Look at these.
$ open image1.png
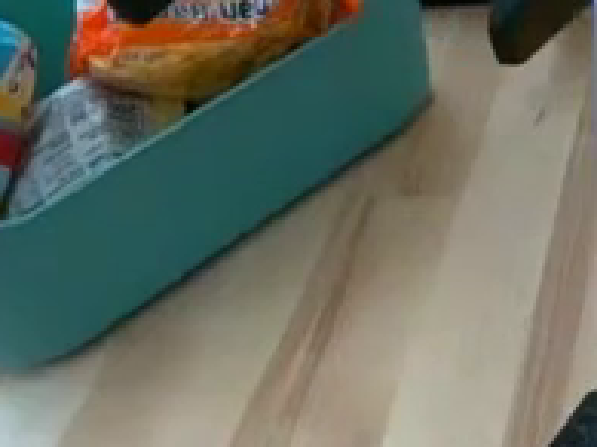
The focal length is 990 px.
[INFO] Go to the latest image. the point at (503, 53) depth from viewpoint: 6.6 inches
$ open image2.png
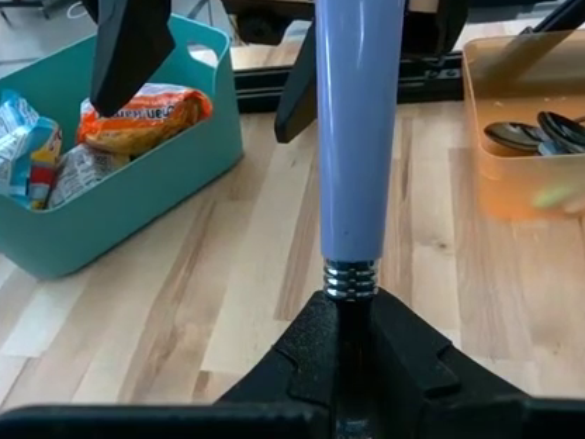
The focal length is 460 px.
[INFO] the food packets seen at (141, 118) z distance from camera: 14.9 inches
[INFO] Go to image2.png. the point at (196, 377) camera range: 12.3 inches
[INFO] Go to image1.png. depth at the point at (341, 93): 17.1 inches
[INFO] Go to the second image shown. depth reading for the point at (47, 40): 133.7 inches
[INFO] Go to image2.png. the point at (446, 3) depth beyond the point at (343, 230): 3.5 inches
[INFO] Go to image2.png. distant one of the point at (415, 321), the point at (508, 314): the point at (508, 314)
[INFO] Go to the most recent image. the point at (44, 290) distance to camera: 15.8 inches
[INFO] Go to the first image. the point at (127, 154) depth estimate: 15.6 inches
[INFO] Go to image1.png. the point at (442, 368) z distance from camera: 14.4 inches
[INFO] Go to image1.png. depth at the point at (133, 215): 16.2 inches
